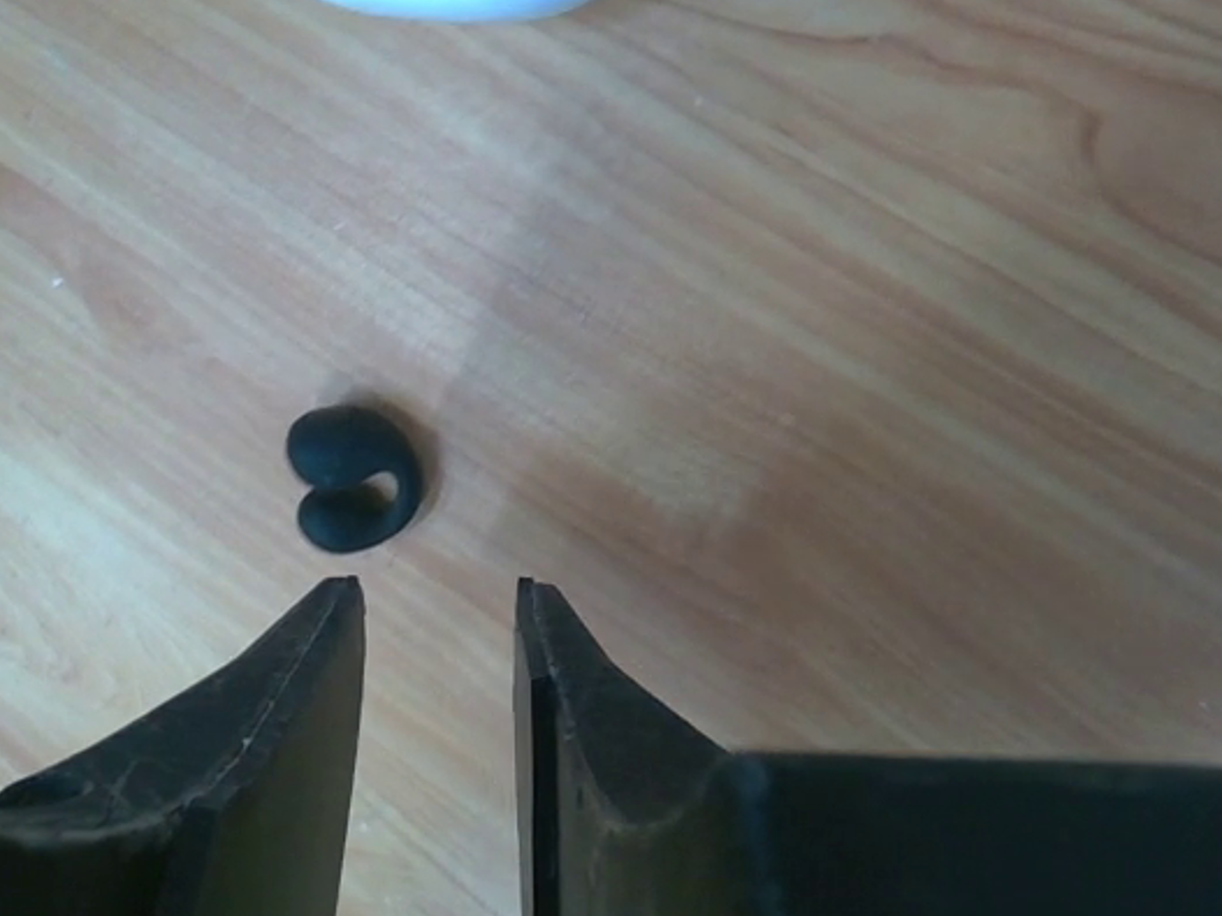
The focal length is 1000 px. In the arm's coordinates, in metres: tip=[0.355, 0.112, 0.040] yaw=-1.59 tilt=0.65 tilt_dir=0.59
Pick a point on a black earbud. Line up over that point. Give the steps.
Black earbud: pixel (348, 444)
Where the gripper would land: (490, 541)
Gap right in the image ≈ -0.020 m
Gap up in the image ≈ 0.018 m
Image right, in the arm's axes = (cos(yaw), sin(yaw)) = (cos(-1.59), sin(-1.59)) = (-0.019, -1.000)
Image up, in the arm's axes = (-sin(yaw), cos(yaw)) = (1.000, -0.019)
Move = gap right × image right + gap up × image up = -0.020 × (-0.019, -1.000) + 0.018 × (1.000, -0.019) = (0.018, 0.020) m
Target = tip + move = (0.355, 0.112) + (0.018, 0.020) = (0.373, 0.132) m
Distance to move = √(0.018² + 0.020²) = 0.027 m
Already lined up (within 0.02 m)? 0.027 ≥ 0.02, so no
